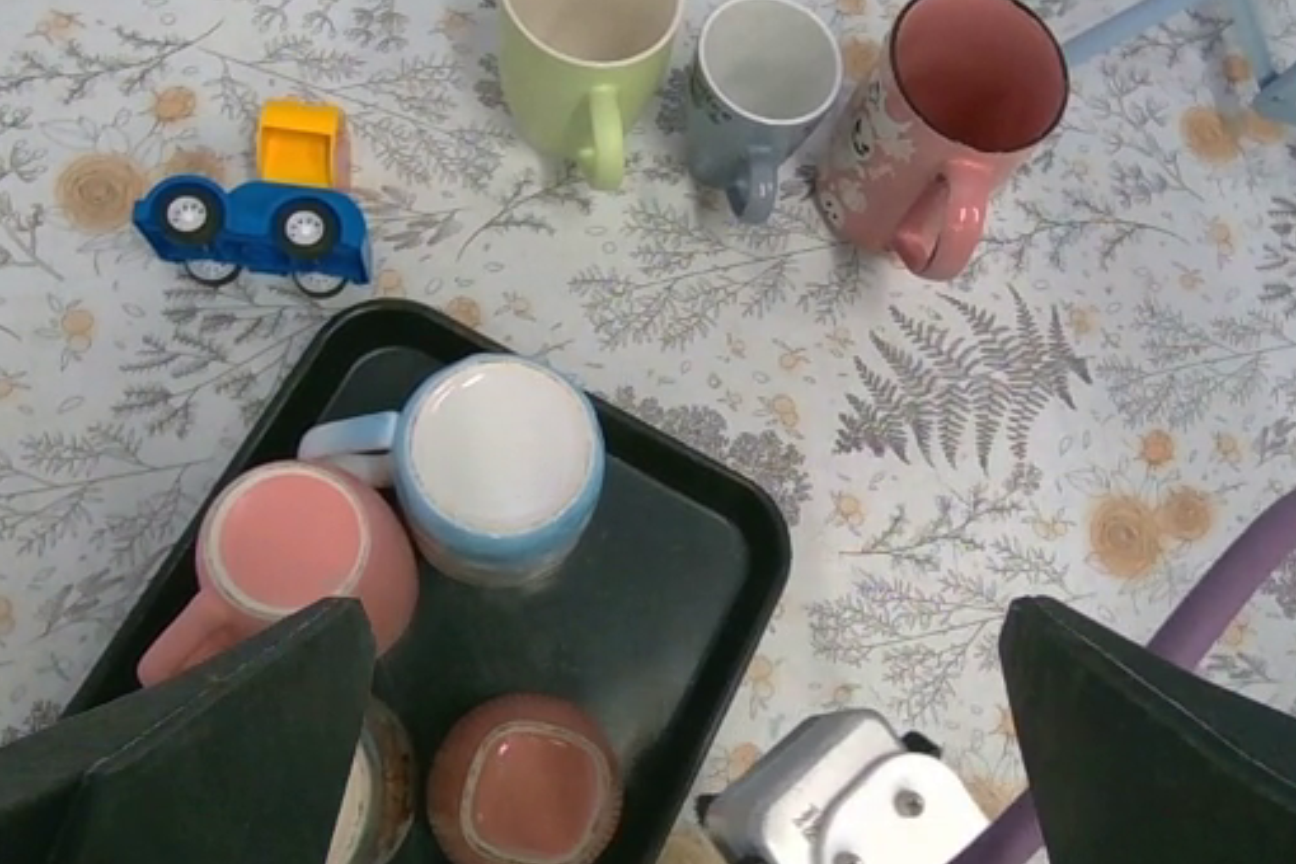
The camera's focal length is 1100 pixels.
Identify the smaller object in real life: the blue toy car or the small pink mug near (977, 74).

blue toy car

The black tray near (634, 636) is the destination. Which way should the small pink mug be pushed: left or right?

left

Going by the photo, to move the blue toy car to where the small pink mug is, would you go right or left?

right

Tell me whether the black tray near (634, 636) needs to go down or up in the image to reach the blue toy car.

up

Which is it in the photo: is the small pink mug up or down from the blue toy car?

up

